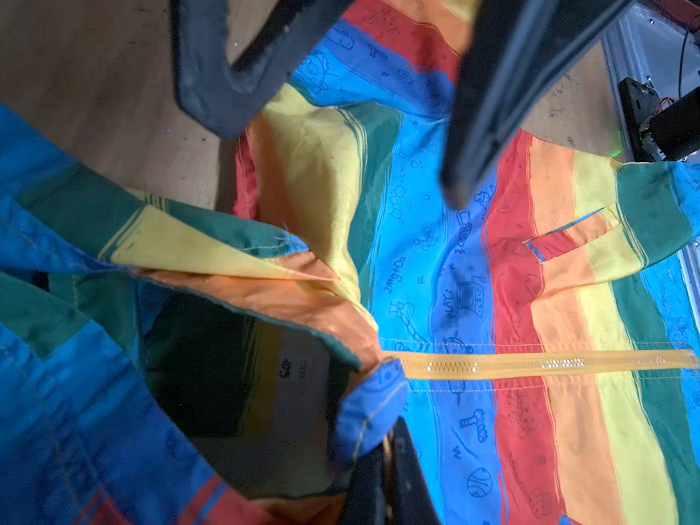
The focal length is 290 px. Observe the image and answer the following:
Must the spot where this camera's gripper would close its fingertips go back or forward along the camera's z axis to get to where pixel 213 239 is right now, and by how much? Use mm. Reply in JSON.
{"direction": "forward", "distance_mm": 31}

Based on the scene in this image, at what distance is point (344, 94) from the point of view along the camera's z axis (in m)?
0.25

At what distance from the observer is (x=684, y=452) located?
24.5cm

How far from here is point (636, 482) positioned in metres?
0.22

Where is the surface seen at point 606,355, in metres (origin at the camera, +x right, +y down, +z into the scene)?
(0.240, 0.082, 0.252)

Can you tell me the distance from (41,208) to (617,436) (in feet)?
1.33

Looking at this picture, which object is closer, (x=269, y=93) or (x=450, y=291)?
(x=269, y=93)

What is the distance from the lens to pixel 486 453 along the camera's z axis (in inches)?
7.85

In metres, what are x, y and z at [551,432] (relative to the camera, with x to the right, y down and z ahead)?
(0.158, 0.126, 0.216)

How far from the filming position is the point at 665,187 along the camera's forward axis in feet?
0.97

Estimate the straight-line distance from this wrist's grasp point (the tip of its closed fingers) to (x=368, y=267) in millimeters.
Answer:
125

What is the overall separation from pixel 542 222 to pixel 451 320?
15.1 cm

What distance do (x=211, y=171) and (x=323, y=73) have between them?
4.66 inches

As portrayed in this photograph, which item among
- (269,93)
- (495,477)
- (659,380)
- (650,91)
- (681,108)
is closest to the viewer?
(269,93)

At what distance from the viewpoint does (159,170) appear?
0.673 feet

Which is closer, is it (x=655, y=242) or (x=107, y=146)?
(x=107, y=146)

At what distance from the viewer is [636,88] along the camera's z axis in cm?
38.1

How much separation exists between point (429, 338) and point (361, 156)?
5.16 inches

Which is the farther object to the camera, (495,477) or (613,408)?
(613,408)

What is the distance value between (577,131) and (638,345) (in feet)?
0.79

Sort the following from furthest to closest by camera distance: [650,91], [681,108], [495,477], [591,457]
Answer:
[650,91] → [681,108] → [591,457] → [495,477]

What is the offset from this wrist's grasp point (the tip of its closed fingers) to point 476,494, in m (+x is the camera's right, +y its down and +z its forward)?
(0.076, 0.095, 0.095)

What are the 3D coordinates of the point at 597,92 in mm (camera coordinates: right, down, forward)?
(342, -221, 374)

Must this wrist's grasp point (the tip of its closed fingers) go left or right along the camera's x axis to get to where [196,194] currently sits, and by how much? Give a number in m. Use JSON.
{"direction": "left", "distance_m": 0.110}

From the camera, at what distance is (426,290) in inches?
8.67

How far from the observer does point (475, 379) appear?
0.697 feet

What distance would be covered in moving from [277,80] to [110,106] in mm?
199
